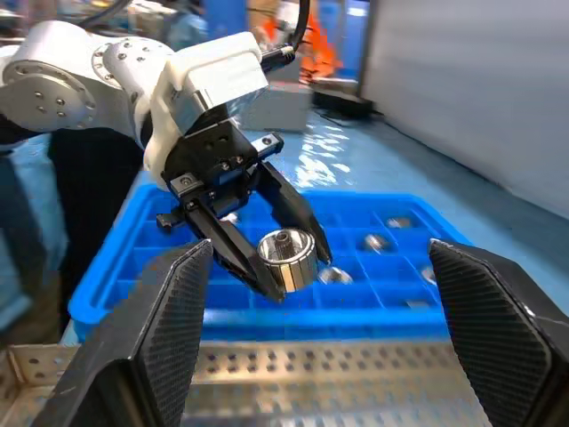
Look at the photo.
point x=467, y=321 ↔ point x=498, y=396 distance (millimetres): 17
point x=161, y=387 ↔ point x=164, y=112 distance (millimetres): 156
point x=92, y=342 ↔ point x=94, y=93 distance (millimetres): 237
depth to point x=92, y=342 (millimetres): 60
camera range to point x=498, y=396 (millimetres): 70
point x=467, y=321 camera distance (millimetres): 82
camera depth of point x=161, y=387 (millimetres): 64
